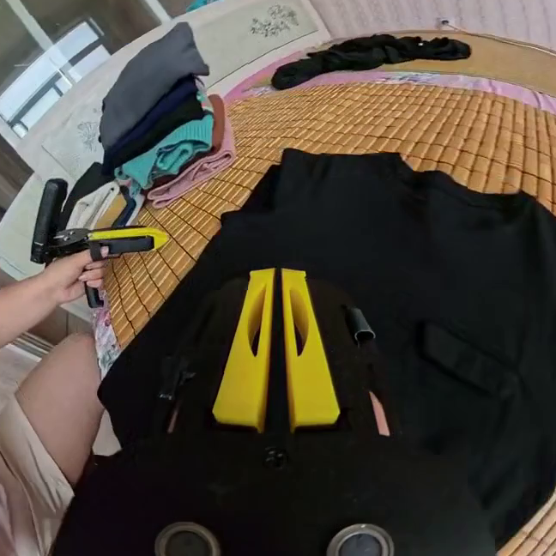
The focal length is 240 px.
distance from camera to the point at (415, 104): 15 in
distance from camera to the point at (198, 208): 19 in
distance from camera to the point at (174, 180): 21 in
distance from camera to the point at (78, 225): 20 in
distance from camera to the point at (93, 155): 33 in
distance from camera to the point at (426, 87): 16 in
